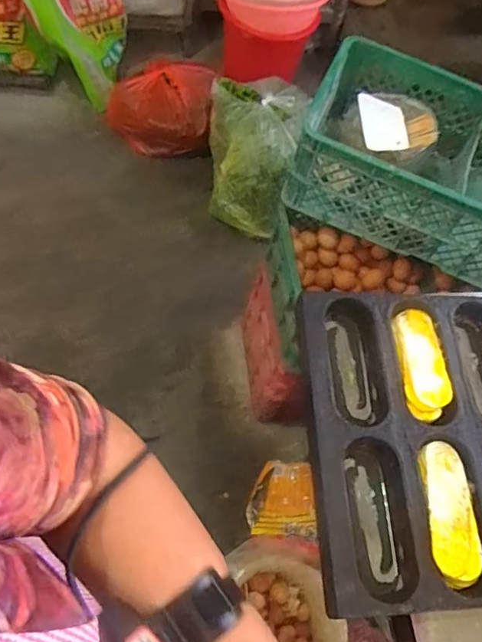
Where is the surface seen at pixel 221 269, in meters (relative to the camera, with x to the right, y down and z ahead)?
(-0.058, -0.159, 1.690)

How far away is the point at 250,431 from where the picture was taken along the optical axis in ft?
4.649

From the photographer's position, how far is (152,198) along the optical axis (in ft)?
5.724

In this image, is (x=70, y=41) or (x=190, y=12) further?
(x=190, y=12)

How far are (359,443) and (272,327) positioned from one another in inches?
23.50

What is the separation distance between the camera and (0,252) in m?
1.666

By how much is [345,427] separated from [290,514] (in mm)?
728

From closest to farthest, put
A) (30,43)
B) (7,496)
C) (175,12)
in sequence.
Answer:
(7,496) → (30,43) → (175,12)

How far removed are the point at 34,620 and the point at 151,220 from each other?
156.8 cm

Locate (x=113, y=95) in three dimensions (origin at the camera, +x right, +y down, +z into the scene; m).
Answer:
(-0.416, -0.734, 1.774)

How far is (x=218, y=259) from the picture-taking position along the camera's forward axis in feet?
5.655

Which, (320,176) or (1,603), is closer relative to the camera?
(1,603)

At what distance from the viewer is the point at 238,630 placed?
313 mm

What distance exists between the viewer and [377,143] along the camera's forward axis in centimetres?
104.6

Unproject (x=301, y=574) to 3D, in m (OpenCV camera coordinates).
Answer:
(0.127, 0.529, 1.043)

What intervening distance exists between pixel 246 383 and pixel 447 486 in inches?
35.78

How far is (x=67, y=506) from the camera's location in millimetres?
317

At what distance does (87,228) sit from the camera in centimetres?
167.8

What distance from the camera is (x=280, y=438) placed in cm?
139.7

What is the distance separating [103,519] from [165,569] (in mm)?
51

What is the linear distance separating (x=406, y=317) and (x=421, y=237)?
35.7cm

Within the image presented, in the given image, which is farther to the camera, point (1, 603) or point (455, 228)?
point (455, 228)

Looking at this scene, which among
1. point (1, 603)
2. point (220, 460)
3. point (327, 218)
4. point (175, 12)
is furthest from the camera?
point (175, 12)
